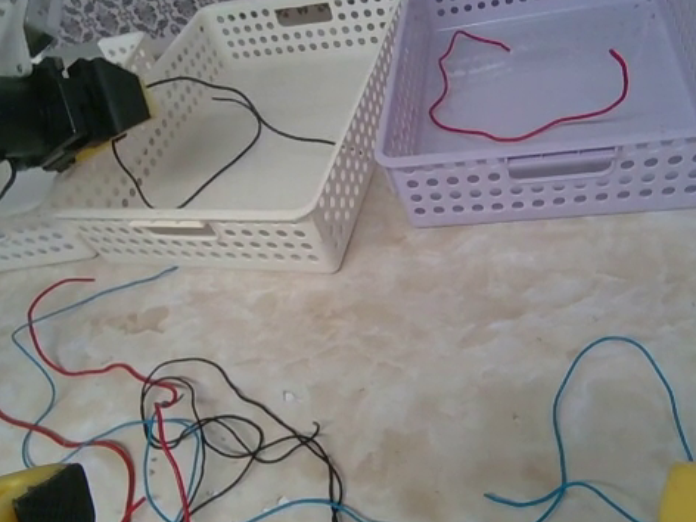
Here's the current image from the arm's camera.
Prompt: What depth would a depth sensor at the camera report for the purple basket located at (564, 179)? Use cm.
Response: 39.9 cm

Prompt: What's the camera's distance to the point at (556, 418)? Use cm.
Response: 33.9 cm

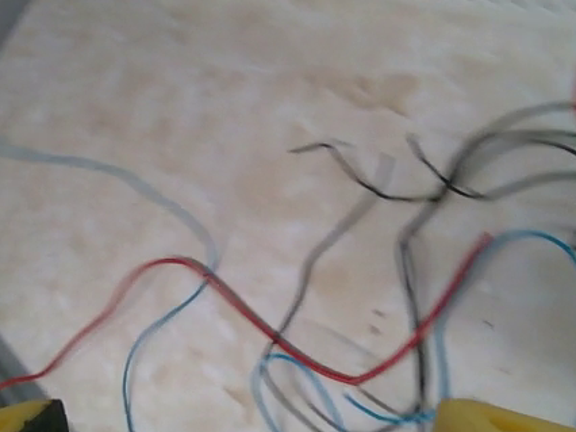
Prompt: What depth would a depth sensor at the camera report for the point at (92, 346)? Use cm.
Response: 35.4 cm

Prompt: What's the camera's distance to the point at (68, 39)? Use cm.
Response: 53.7 cm

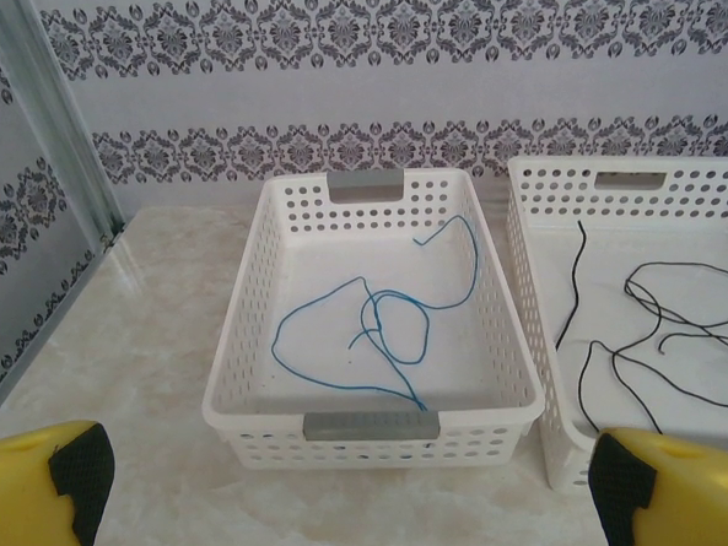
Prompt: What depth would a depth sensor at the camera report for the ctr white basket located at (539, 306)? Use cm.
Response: 35.1 cm

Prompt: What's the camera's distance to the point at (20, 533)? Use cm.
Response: 6.8 cm

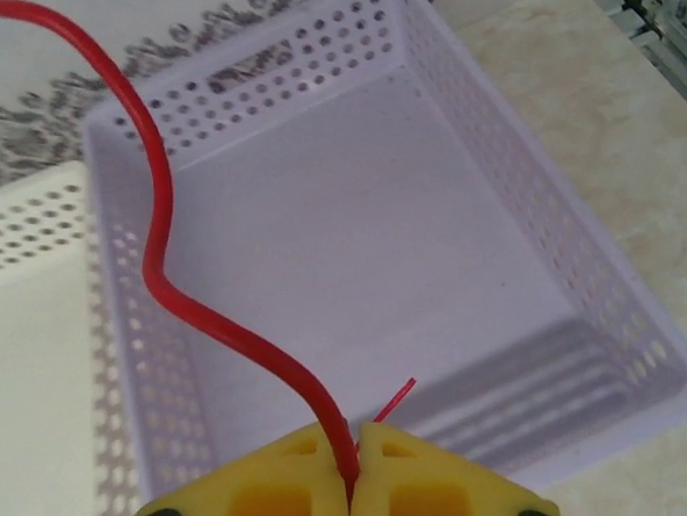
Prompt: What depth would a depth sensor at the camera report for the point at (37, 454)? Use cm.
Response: 36.3 cm

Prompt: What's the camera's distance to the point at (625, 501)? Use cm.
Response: 27.4 cm

